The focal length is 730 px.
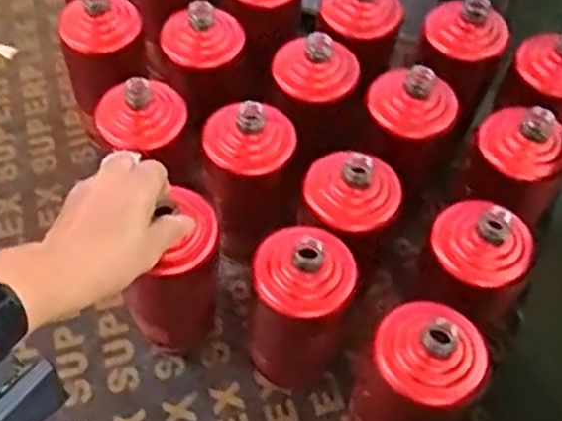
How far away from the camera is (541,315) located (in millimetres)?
1126

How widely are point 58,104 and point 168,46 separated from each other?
0.692 feet

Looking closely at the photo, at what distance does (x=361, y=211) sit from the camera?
61.0 cm

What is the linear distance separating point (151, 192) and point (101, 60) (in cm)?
29.4

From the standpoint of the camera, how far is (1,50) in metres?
0.857

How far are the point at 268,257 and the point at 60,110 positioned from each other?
0.401 metres

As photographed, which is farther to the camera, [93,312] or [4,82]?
[4,82]

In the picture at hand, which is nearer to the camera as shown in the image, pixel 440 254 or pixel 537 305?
pixel 440 254

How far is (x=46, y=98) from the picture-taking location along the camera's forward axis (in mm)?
840

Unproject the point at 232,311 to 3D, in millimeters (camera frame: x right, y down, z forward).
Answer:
(-48, 100, 718)

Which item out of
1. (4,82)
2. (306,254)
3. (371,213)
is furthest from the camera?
(4,82)

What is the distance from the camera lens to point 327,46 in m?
0.665

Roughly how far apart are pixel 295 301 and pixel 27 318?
9.37 inches

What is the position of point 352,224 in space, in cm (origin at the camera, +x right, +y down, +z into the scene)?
(5.9, 1.2, 61.3)

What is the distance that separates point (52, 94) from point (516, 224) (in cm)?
54.3

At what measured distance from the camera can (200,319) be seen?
666mm

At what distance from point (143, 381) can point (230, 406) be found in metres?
0.084

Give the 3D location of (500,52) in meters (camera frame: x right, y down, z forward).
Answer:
(0.211, -0.152, 0.729)

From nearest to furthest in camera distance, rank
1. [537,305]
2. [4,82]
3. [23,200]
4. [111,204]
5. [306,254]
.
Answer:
[111,204]
[306,254]
[23,200]
[4,82]
[537,305]

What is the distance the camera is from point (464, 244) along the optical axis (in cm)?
59.3

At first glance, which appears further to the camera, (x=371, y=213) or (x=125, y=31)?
(x=125, y=31)

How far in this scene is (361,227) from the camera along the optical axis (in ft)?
2.012

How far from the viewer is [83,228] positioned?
46.2 centimetres
